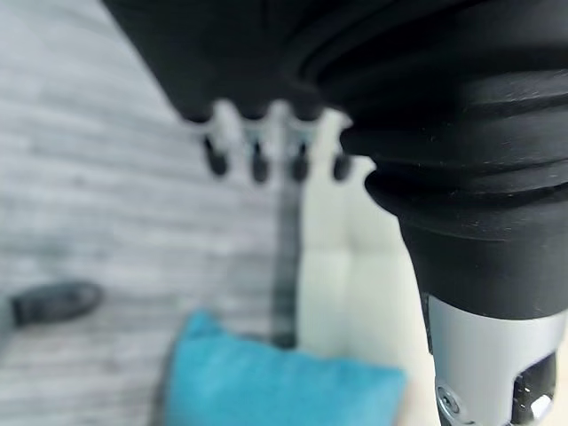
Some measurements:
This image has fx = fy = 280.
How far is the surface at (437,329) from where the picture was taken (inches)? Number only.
3.4
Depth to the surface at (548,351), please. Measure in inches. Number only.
2.7
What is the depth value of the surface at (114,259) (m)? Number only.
0.512
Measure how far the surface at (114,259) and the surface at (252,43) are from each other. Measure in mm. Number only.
554
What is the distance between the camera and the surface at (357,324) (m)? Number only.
0.461
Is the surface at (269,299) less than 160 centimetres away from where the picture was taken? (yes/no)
yes
